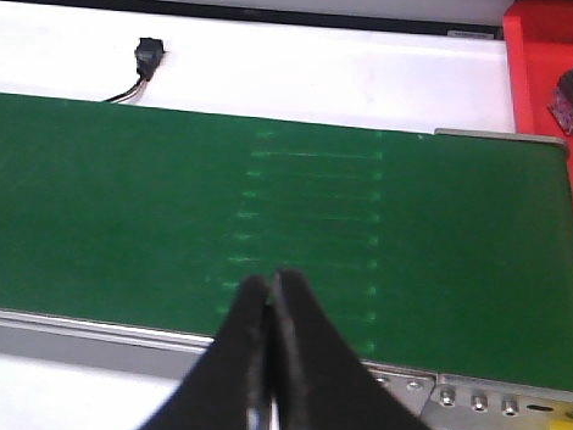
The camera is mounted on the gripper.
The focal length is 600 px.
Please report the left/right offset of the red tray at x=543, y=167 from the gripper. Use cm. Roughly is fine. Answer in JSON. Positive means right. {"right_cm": 16}
